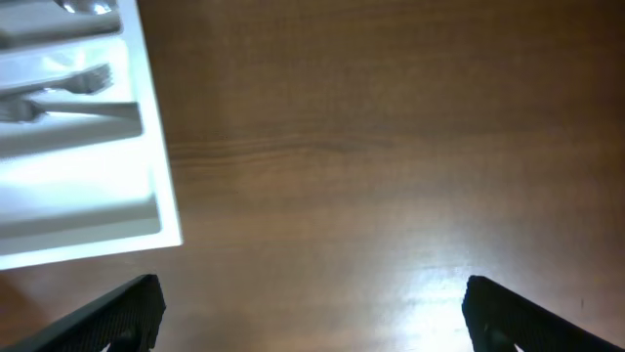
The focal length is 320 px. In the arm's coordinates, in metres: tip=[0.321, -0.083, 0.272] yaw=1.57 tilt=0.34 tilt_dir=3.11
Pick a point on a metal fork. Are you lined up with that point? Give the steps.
Metal fork: at (85, 82)
Where the gripper would land: (308, 183)
Error right in the picture ≈ -0.256 m
Error up in the picture ≈ 0.116 m
Picture right, in the arm's axes = (cos(yaw), sin(yaw)) = (cos(1.57), sin(1.57)) = (0.001, 1.000)
Picture up, in the arm's axes = (-sin(yaw), cos(yaw)) = (-1.000, 0.001)
Move = error right * picture right + error up * picture up = -0.256 * (0.001, 1.000) + 0.116 * (-1.000, 0.001) = (-0.116, -0.256) m
New position = tip + move = (0.321, -0.083) + (-0.116, -0.256) = (0.205, -0.339) m
Distance to move = sqrt((-0.116)^2 + (-0.256)^2) = 0.281 m
Lined up (within 0.02 m)? 0.281 >= 0.02, so no
